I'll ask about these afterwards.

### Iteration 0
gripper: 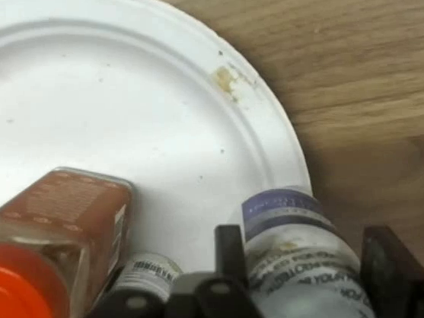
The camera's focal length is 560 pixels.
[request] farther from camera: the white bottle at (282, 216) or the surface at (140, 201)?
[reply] The surface at (140, 201) sits farther back.
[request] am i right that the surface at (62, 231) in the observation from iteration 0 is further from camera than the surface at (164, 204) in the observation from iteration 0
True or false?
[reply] False.

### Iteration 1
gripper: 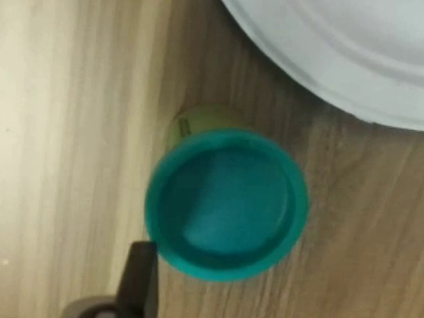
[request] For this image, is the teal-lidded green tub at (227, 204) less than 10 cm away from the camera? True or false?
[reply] False.
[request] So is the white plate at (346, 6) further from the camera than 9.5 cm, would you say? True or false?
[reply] True.
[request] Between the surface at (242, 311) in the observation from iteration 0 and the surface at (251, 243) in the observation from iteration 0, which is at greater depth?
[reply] Farther: the surface at (251, 243) in the observation from iteration 0
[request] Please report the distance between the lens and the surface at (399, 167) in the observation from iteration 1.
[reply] I'd estimate 23.3 cm.
